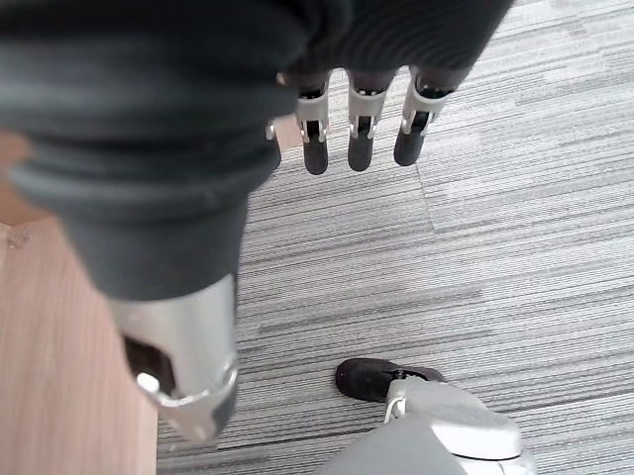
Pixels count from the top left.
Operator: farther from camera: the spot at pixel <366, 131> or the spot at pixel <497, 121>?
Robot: the spot at pixel <497, 121>
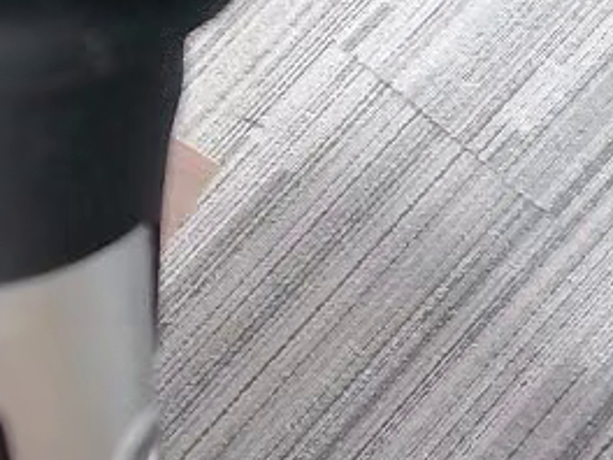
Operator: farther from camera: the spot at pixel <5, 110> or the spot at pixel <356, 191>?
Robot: the spot at pixel <356, 191>
